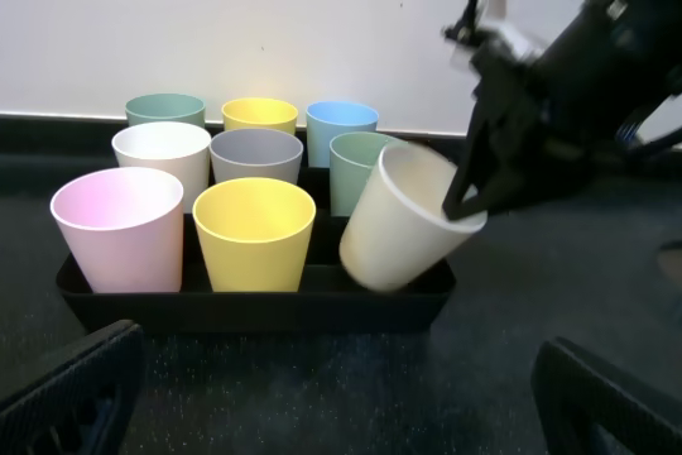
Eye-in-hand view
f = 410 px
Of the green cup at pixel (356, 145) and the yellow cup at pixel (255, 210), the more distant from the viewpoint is the green cup.
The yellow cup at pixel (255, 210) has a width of 7 cm.
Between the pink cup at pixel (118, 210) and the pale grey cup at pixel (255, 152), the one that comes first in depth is the pink cup.
